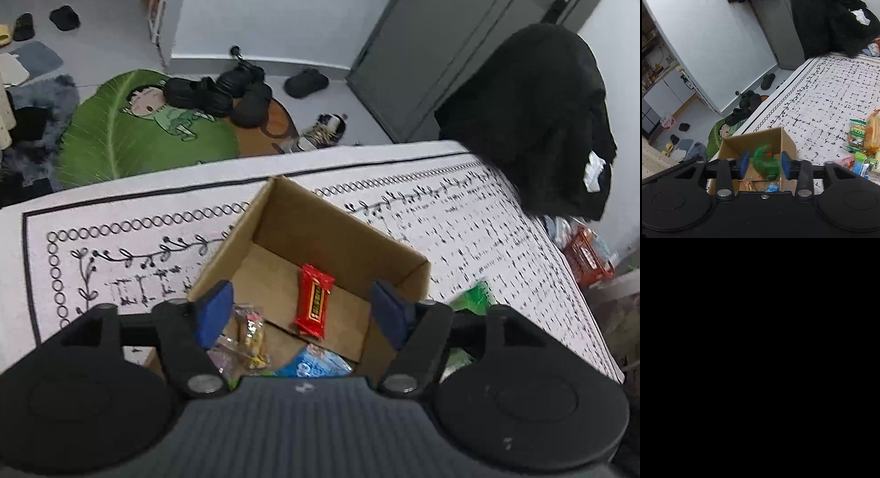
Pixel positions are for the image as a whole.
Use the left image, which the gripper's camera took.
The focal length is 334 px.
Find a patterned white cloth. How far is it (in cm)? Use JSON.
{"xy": [486, 230], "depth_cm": 48.4}
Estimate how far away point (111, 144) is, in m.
0.844
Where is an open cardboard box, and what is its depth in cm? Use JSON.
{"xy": [342, 230], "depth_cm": 27.6}
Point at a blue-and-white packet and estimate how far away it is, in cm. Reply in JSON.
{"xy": [315, 362], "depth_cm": 25.5}
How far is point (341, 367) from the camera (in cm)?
27.0
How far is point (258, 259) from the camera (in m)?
0.315
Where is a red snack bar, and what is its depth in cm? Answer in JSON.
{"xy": [313, 301], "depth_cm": 29.2}
